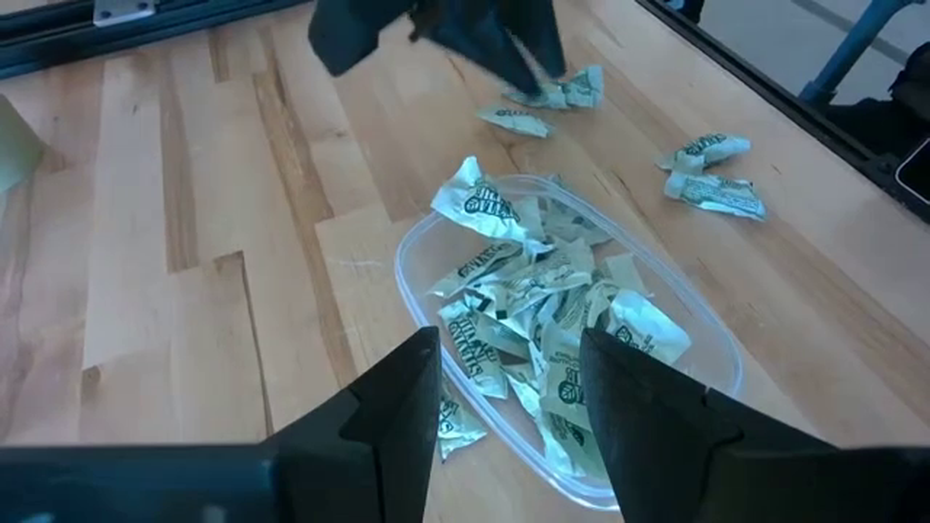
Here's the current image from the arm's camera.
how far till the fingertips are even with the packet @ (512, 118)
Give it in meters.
About 0.230 m, forward only.
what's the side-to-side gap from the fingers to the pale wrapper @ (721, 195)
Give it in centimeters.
Around 13.3 cm to the right.
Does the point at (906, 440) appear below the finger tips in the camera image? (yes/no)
Yes.
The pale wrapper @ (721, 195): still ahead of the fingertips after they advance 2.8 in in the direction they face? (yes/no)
Yes.
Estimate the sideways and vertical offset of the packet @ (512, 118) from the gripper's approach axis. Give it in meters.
The gripper should go 0.018 m to the right and 0.041 m up.
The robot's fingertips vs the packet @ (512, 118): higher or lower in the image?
The robot's fingertips are lower in the image.
